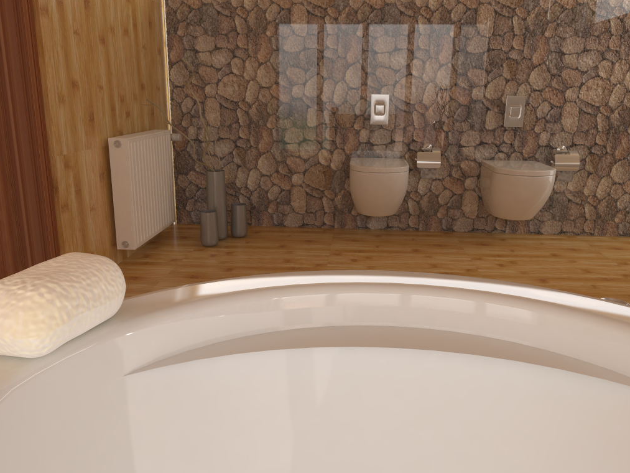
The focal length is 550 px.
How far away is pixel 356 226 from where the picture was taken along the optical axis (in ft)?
12.8

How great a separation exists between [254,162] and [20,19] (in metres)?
1.84

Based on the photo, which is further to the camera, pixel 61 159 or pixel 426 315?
pixel 61 159

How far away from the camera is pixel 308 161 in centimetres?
382

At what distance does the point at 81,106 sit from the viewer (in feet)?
8.62

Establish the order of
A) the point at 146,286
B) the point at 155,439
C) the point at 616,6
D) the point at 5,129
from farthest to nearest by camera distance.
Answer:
the point at 616,6
the point at 146,286
the point at 5,129
the point at 155,439

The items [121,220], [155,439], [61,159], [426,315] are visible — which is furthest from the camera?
[121,220]

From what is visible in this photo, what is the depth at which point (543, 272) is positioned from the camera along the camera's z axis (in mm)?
3025

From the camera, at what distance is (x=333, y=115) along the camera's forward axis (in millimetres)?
3727

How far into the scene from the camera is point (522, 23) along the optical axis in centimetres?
349

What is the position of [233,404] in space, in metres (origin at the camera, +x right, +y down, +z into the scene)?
(-0.10, 0.21, 0.70)

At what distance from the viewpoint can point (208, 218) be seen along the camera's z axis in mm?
3385

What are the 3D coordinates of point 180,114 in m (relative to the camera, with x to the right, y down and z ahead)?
(-0.93, -0.84, 3.81)

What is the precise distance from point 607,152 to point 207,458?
370 centimetres

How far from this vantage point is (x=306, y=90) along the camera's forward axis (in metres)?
3.70

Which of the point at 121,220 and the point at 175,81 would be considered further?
the point at 175,81

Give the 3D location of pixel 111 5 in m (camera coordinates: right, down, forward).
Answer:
(-1.07, -1.22, 2.90)

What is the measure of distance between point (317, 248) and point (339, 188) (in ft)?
1.95

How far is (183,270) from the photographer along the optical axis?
2988mm

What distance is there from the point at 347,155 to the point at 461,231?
958 millimetres

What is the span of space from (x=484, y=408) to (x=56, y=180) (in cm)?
225

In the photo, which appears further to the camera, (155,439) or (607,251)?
(607,251)

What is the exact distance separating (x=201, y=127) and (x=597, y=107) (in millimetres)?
2634
